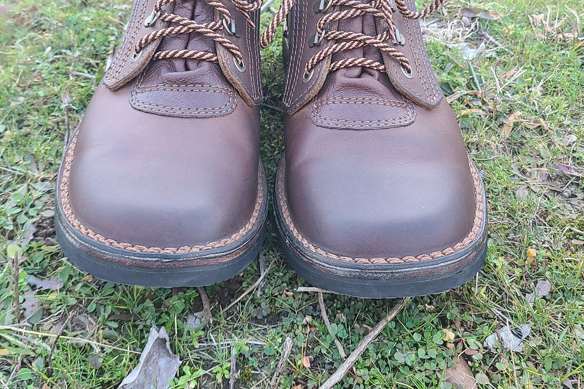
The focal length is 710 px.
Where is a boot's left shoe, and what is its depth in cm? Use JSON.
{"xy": [367, 99], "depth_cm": 42.3}
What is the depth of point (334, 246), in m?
0.375
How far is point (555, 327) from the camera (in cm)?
38.6
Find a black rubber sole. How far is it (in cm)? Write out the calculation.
Location: (378, 272)
Endpoints: (288, 261), (474, 274)
Size in the image = sqrt((474 - 288)^2 + (274 - 261)^2) = 186 px
Physical size ≈ 9.8 cm
Depth = focal length * physical size / size in the image = 710 * 9.8 / 186 = 37.4 cm
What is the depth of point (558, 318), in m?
0.389
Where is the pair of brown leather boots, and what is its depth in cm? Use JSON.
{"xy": [335, 95], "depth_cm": 42.8}
